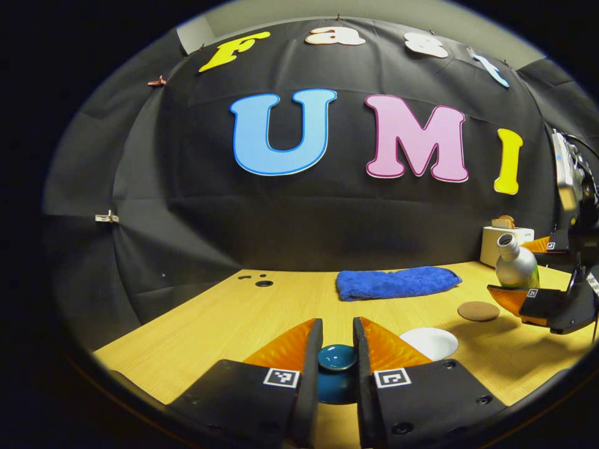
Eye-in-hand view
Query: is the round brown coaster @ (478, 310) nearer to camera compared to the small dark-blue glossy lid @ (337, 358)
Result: Nope
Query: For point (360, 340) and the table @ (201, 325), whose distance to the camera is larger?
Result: That's the table @ (201, 325).
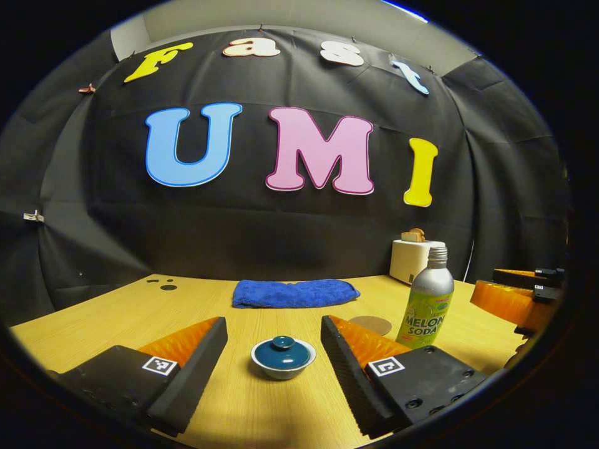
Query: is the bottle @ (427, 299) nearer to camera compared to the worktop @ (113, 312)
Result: Yep
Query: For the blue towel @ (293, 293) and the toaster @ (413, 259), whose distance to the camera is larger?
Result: That's the toaster.
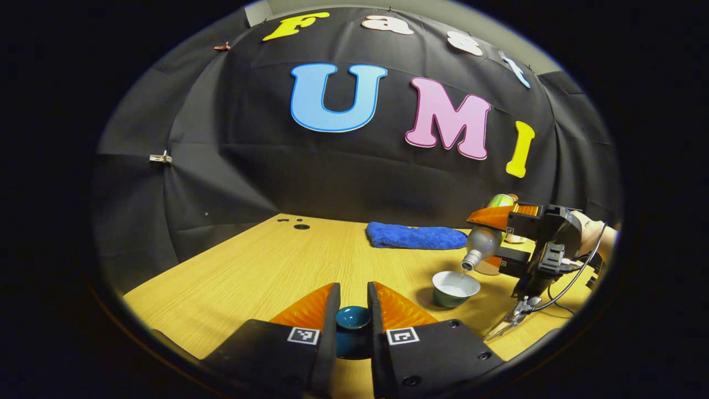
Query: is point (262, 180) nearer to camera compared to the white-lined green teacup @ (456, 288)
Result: Nope
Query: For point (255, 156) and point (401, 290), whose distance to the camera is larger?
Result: That's point (255, 156).
